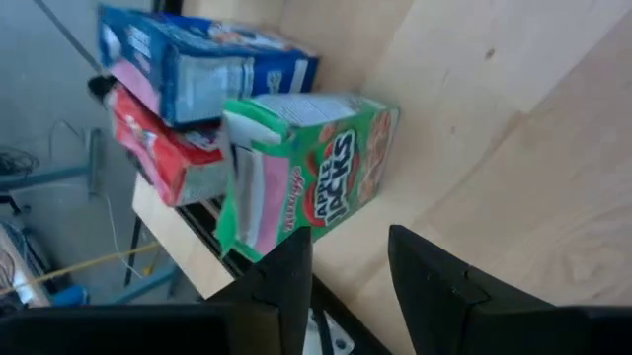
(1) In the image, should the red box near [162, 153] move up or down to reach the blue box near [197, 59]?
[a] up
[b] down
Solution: a
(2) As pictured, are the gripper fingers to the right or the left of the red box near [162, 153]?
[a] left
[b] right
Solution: b
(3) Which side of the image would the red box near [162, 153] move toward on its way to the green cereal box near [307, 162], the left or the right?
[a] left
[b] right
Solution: b
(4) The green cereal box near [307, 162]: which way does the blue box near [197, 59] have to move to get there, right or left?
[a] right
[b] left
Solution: a
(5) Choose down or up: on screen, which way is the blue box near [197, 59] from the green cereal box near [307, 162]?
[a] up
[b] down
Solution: a
